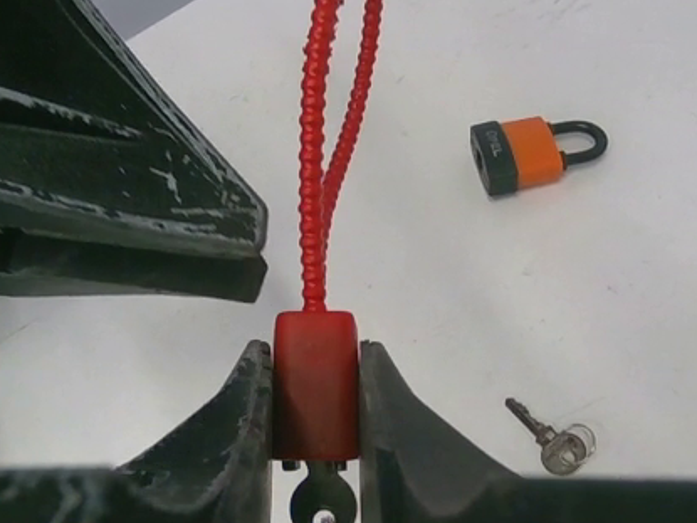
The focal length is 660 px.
Out of point x=15, y=316 and point x=2, y=121, the one further from the camera is point x=15, y=316.
Of point x=261, y=348 and point x=585, y=463, the more distant from the viewpoint is point x=585, y=463.
The z-distance from the camera to point x=140, y=421 is 346 mm.
Comparing point x=15, y=303 with point x=205, y=66, the nearer to the camera is point x=15, y=303.
The Euclidean distance from point x=15, y=316 to point x=205, y=66 measures 246 mm.
Between point x=585, y=463 and point x=15, y=303, the distance is 357 mm.
Measured in 3D, the distance from point x=2, y=121 to point x=140, y=421 is 240 mm.
